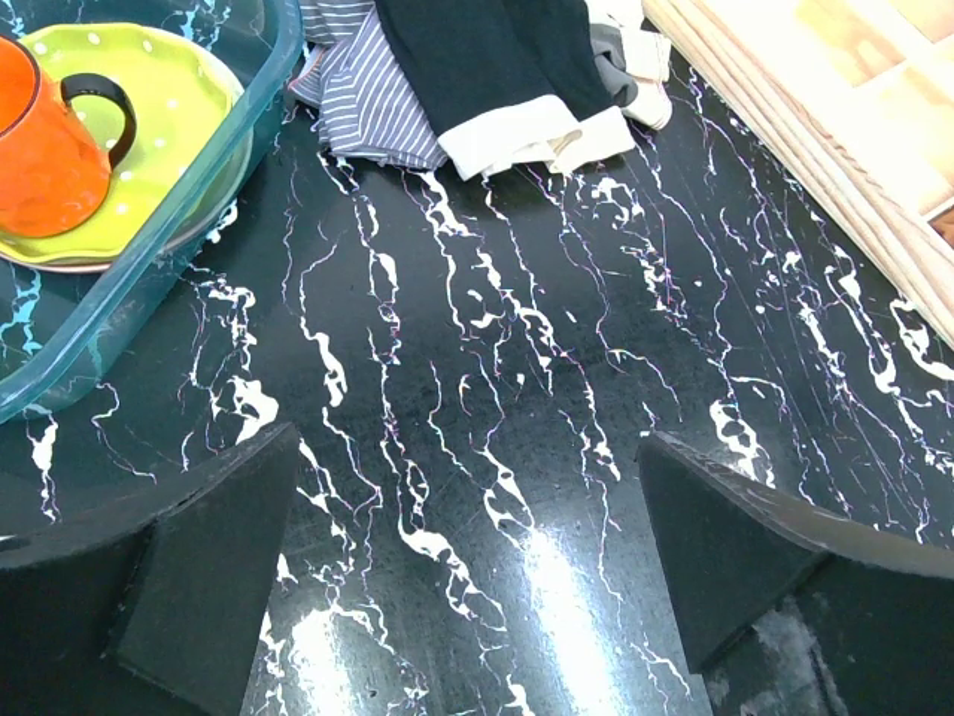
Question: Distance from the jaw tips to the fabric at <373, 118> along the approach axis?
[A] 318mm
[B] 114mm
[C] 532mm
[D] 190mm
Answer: [A]

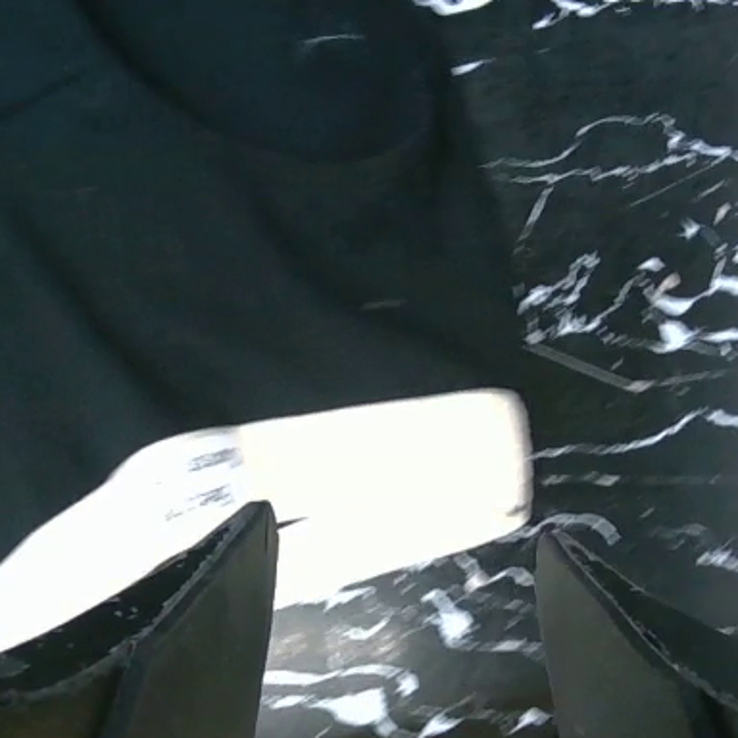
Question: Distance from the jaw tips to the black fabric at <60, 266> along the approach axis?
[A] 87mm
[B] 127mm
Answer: [B]

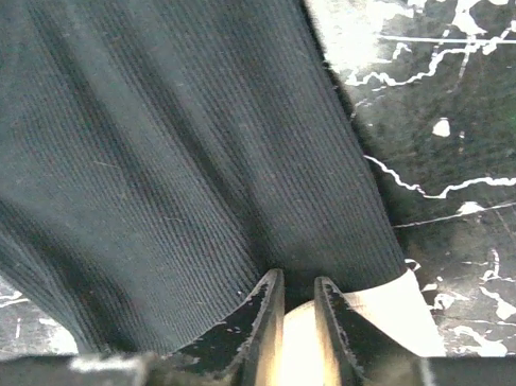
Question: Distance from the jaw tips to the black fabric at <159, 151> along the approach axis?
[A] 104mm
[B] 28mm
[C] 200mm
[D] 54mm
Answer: [B]

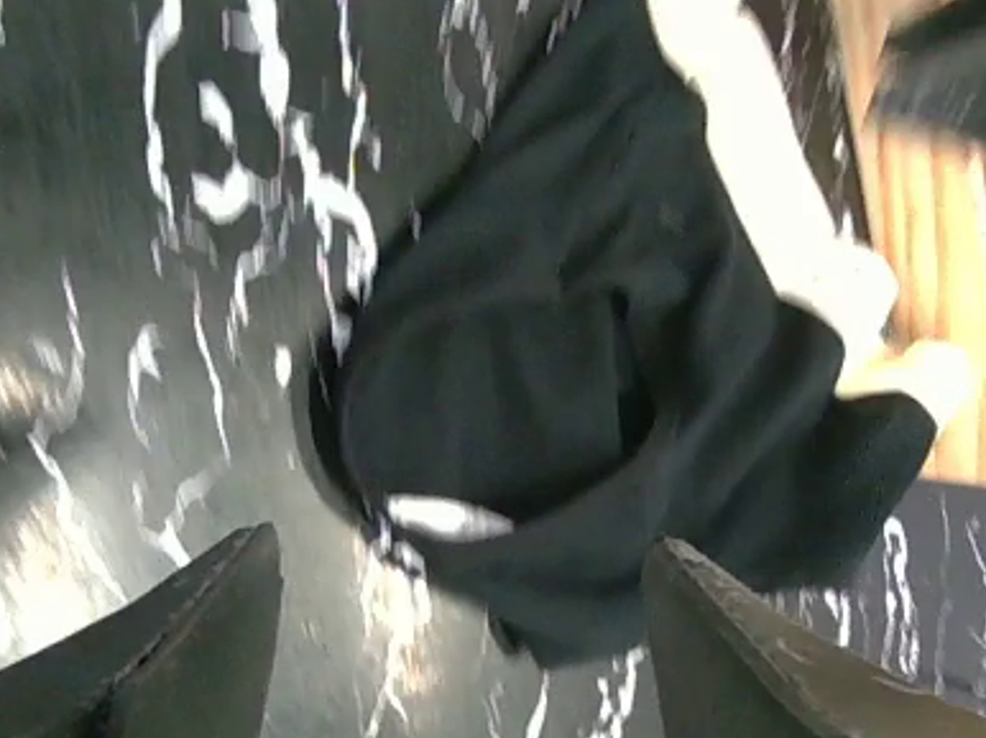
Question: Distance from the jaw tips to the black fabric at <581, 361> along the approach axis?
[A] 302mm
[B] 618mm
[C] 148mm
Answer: [C]

